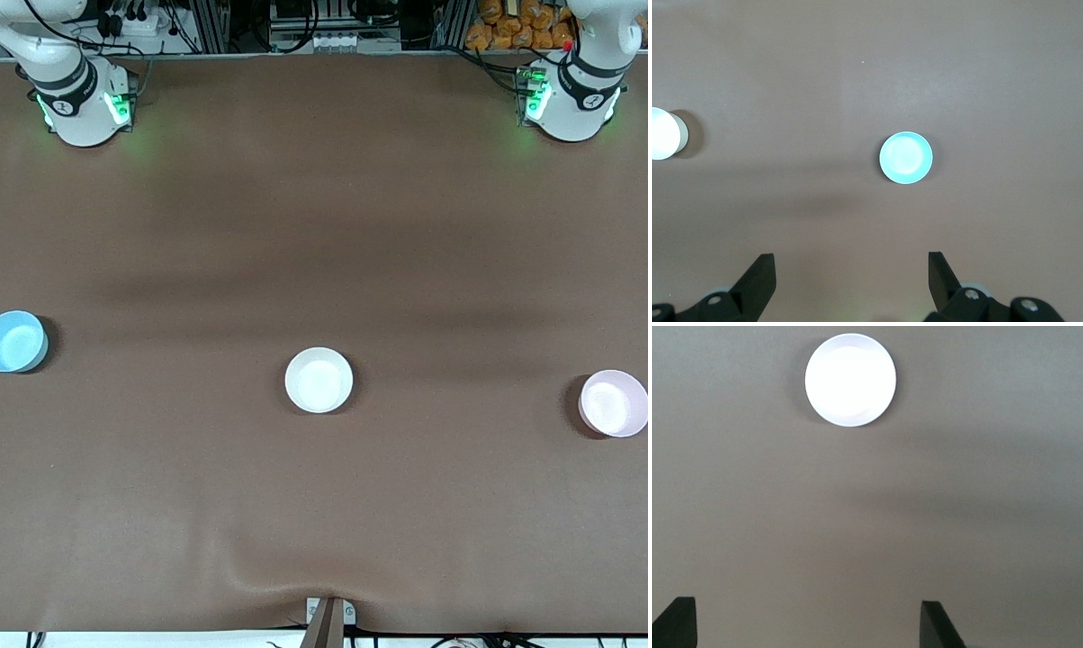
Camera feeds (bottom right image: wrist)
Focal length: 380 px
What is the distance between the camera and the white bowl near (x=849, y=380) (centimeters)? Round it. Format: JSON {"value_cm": 53}
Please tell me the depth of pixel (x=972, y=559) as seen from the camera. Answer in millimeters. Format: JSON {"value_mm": 617}
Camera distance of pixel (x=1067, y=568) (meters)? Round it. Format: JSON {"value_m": 0.63}
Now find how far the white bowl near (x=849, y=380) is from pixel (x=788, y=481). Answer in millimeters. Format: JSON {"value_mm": 173}
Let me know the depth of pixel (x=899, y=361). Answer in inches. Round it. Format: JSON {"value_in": 21}
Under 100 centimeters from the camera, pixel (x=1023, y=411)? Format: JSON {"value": true}
